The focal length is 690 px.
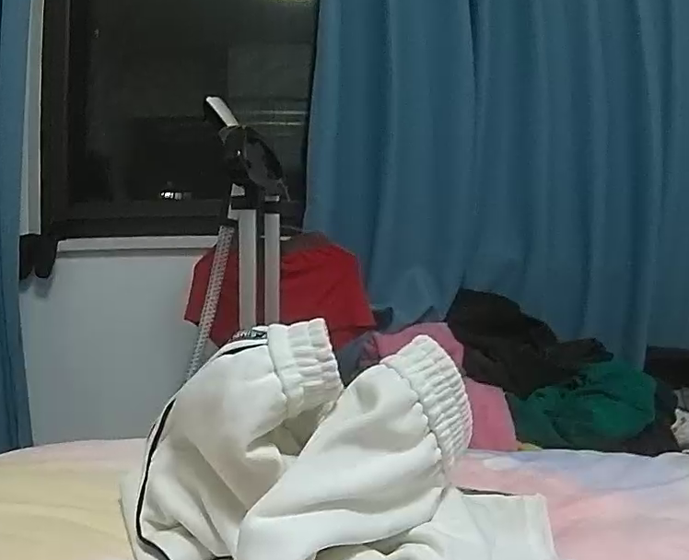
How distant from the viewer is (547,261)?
1751 millimetres

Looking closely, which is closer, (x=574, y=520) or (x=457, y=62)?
(x=574, y=520)

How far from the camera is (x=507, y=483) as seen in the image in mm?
688

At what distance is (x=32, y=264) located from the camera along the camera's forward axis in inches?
70.72

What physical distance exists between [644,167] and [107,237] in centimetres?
149.7

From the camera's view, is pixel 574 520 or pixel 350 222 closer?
pixel 574 520

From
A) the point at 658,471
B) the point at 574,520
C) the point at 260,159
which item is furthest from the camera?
the point at 260,159

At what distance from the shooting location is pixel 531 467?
2.384 ft

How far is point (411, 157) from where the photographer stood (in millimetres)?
1742

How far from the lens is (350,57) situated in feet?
5.665

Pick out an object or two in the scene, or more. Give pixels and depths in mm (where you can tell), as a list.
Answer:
- tripod (253, 239): 1290 mm
- pastel tie-dye bed sheet (41, 534)

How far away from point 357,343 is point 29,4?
133.5cm

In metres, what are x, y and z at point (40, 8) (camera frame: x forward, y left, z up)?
(1.843, 0.861, 0.881)

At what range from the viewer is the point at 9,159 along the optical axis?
172.0cm

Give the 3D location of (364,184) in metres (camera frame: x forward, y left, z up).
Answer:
(1.740, -0.055, 0.244)

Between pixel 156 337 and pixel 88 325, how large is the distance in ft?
0.659

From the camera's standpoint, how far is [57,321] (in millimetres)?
1824

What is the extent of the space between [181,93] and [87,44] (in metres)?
0.346
